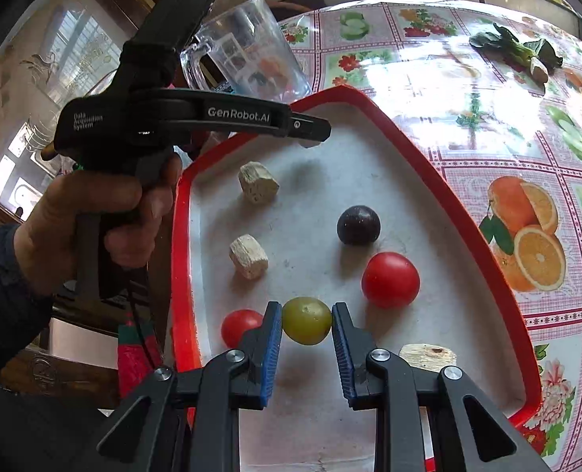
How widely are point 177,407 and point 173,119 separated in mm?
110

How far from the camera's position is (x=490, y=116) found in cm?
15.6

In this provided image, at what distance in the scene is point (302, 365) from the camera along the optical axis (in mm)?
140

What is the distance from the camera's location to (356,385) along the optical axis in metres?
0.07

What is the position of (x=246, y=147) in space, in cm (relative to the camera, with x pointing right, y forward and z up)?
(-4.8, 24.8, 9.5)

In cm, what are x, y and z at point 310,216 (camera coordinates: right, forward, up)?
(1.5, 18.8, 1.5)

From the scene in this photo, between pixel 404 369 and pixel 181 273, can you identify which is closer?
pixel 404 369

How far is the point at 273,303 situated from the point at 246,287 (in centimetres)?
6.9

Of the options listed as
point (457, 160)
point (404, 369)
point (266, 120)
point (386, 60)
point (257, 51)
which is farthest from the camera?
point (386, 60)

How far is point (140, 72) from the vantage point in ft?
0.25

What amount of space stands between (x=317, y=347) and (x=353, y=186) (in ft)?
0.40

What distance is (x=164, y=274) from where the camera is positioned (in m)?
0.29

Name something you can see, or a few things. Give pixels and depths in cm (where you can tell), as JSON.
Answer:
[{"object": "larger tomato", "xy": [389, 280], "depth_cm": 11.7}, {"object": "red-rimmed tray", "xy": [418, 191], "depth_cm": 15.5}, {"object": "green fruit", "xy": [305, 319], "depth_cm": 11.5}, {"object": "dark plum", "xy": [358, 224], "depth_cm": 14.6}, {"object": "small red tomato", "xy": [240, 326]}]

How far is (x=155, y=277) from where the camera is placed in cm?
29.6

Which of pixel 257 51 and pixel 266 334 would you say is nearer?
pixel 266 334

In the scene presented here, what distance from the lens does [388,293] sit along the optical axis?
0.12 metres

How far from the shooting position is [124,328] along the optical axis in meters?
0.52

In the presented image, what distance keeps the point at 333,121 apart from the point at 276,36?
0.11 metres
